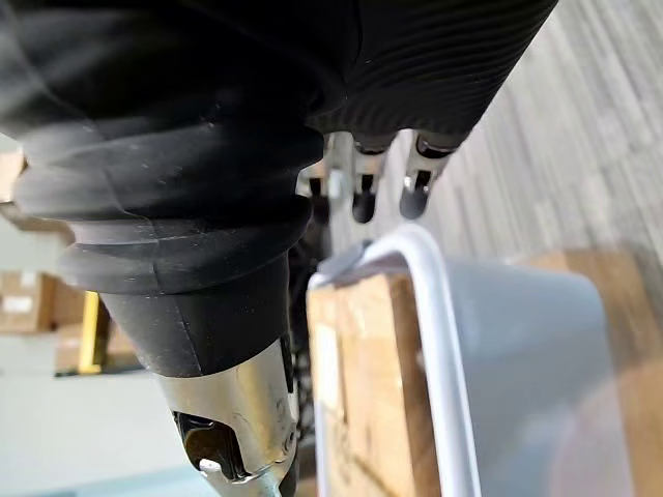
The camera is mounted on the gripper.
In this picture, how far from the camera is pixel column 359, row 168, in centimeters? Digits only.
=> 15.6
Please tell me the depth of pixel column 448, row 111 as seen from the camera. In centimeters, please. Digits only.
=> 8.7
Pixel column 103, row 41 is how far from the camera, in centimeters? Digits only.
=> 3.6
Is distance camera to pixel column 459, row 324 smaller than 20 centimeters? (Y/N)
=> N
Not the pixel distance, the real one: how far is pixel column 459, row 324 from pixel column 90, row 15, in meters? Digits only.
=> 0.383
